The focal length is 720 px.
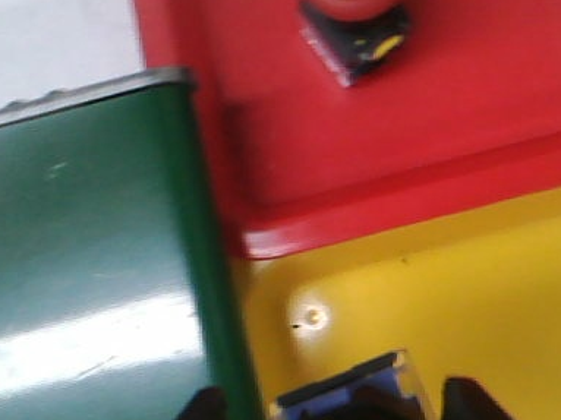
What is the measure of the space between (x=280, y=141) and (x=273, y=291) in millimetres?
63

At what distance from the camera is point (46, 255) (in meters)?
0.237

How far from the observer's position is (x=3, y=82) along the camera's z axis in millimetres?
319

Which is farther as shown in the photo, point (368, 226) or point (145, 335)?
point (368, 226)

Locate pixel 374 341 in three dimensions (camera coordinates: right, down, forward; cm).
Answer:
(3.8, 5.4, 29.0)

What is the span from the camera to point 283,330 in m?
0.291

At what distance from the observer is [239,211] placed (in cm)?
28.3

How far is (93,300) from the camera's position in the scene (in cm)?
23.4

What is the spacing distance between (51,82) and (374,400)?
237mm

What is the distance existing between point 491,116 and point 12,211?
7.35 inches

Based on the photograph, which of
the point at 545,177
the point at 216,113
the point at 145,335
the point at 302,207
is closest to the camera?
the point at 145,335

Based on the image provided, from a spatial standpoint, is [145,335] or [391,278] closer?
[145,335]

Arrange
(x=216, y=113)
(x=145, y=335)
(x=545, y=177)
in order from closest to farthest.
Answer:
(x=145, y=335) < (x=545, y=177) < (x=216, y=113)

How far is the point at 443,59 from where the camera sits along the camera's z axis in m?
0.301

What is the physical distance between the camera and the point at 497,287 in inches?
11.38

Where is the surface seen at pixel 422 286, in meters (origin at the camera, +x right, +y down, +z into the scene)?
(0.058, 0.031, 0.291)

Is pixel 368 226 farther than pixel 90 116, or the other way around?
pixel 368 226

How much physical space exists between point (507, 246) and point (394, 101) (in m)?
0.076

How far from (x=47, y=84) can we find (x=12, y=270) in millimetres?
109

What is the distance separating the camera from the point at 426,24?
0.997 ft

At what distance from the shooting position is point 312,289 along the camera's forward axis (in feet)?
0.962

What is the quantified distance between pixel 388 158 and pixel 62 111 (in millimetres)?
129

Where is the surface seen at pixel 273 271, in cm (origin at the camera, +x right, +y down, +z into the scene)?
(-0.3, 2.5, 29.0)
